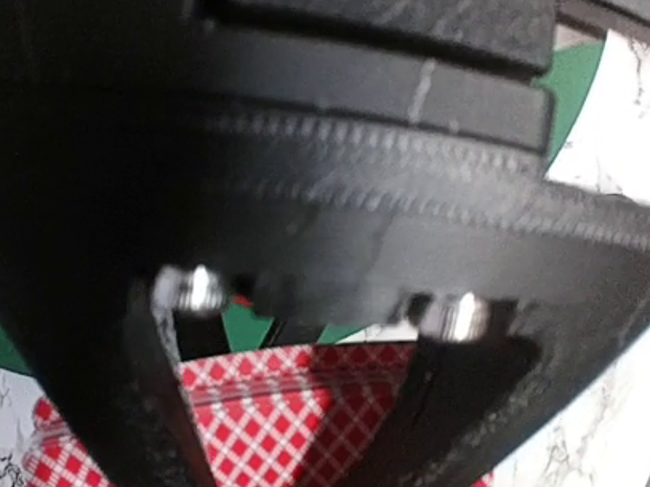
<question>In terms of distance to the camera, which is greater: the spot at pixel x=519, y=18 or the spot at pixel x=288, y=482? Answer in a sentence.</question>
<answer>Looking at the spot at pixel x=519, y=18 and the spot at pixel x=288, y=482, the one further back is the spot at pixel x=288, y=482.</answer>
<question>The spot at pixel x=128, y=293 is how far from the camera? Answer in a sentence.</question>
<answer>Along the camera's viewing axis, the spot at pixel x=128, y=293 is 37 millimeters out.</answer>
<question>Give the 3D distance separating the spot at pixel x=288, y=482 and the spot at pixel x=308, y=382. Answer in a sentence.</question>
<answer>From the spot at pixel x=288, y=482 to the spot at pixel x=308, y=382 it is 14 millimeters.</answer>
